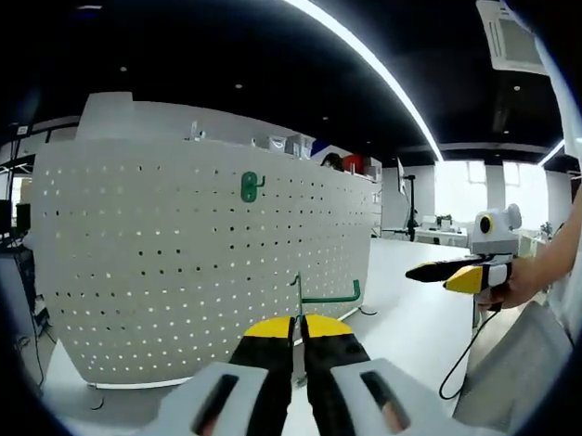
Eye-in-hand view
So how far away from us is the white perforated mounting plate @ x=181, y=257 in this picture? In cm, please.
Its depth is about 22 cm.
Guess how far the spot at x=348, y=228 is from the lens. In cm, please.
Its depth is about 45 cm.
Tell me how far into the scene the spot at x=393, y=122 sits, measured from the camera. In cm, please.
313 cm from the camera.
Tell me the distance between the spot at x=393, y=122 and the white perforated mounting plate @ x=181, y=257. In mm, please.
Best guess: 4081 mm.
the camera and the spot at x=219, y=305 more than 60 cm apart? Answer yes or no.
No.
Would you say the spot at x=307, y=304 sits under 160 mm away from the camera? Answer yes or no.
No.
